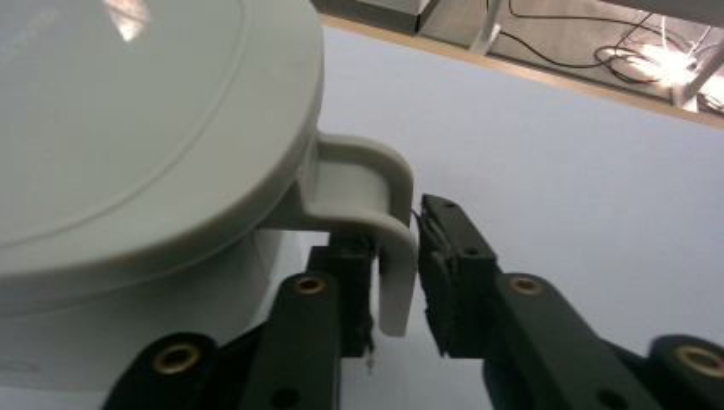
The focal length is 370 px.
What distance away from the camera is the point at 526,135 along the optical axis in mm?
226

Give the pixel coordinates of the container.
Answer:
(128, 171)

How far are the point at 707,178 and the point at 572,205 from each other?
0.297 ft

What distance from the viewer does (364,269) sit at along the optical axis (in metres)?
0.079

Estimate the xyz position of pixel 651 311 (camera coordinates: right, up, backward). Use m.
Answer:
(0.127, -0.047, -0.161)

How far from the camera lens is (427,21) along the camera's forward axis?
5.293 ft

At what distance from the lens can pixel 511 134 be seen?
0.740ft

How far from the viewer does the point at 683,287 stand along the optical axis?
0.553 feet

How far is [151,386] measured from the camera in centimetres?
5.2

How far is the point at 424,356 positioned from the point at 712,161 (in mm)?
217

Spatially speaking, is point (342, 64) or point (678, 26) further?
point (678, 26)

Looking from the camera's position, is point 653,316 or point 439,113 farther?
point 439,113

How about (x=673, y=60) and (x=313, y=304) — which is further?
(x=673, y=60)

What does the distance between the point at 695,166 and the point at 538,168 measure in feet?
0.316

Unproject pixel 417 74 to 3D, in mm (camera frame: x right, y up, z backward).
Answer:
(39, 91, -259)

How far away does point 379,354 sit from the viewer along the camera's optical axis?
14.5 centimetres

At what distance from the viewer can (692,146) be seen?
0.227m

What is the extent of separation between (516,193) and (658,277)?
0.239 feet
